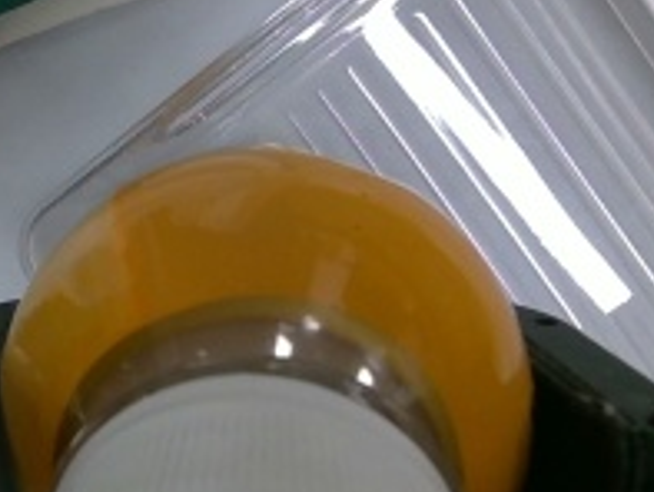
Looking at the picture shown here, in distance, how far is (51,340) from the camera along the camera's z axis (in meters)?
0.07

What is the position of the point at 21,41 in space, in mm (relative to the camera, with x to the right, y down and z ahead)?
(-89, -61, 204)

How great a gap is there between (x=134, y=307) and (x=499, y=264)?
0.542 feet

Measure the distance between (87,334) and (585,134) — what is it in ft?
0.58

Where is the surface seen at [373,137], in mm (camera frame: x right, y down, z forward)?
(12, -30, 215)

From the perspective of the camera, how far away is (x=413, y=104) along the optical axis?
214 mm

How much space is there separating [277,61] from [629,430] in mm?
157

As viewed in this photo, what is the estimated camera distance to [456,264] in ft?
0.28

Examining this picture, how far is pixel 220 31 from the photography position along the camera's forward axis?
0.21m

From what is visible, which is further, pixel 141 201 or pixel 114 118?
pixel 114 118

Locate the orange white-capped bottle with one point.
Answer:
(260, 320)

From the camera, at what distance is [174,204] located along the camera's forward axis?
0.08 m

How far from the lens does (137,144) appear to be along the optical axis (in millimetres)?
210

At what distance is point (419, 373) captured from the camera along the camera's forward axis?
77 millimetres

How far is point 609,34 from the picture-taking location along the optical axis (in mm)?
216

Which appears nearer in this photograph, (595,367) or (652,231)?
(595,367)
